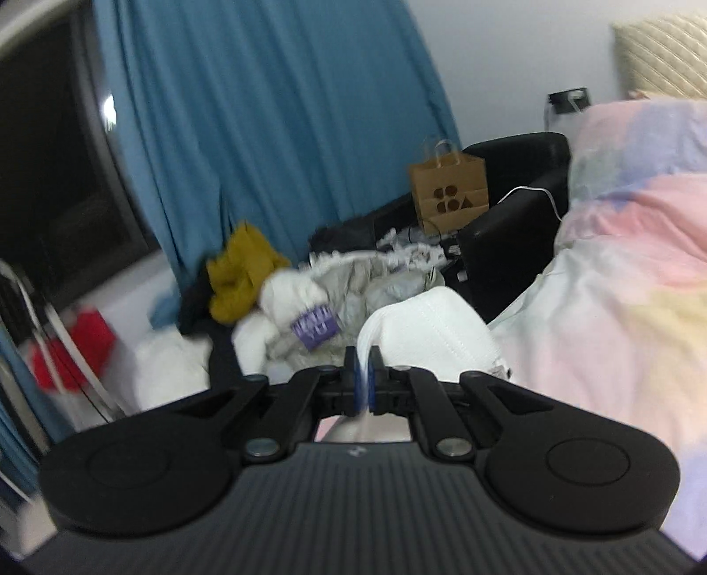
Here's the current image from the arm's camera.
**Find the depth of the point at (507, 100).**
~1.256 m.

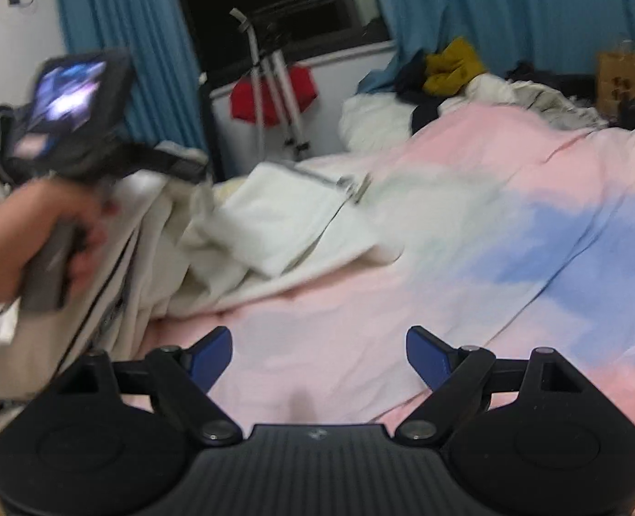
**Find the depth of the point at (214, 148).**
~1.311 m.

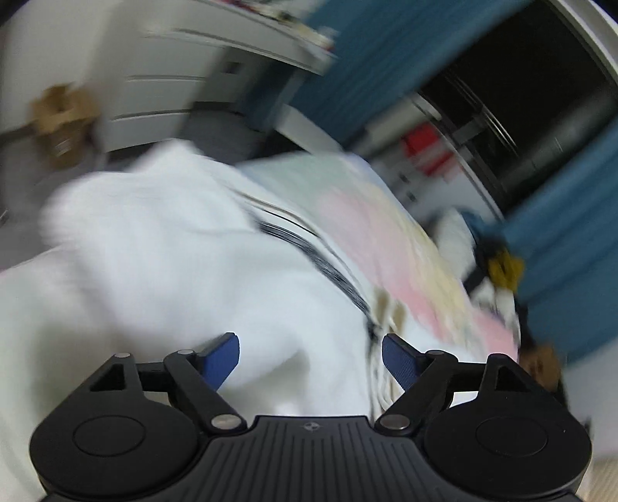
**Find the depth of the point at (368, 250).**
~0.562 m.

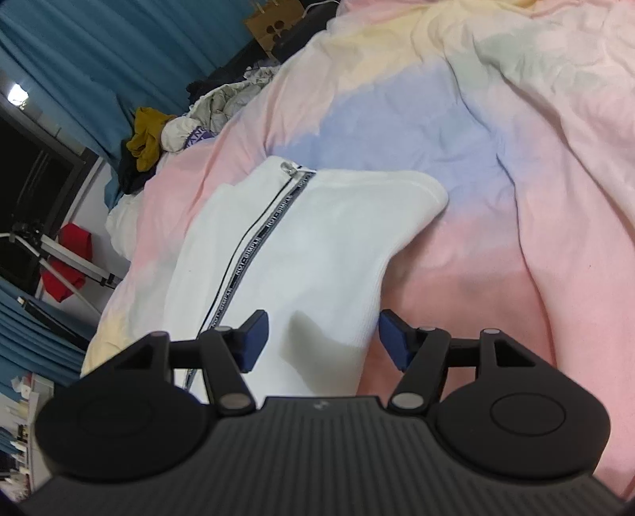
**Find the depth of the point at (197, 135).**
~0.933 m.

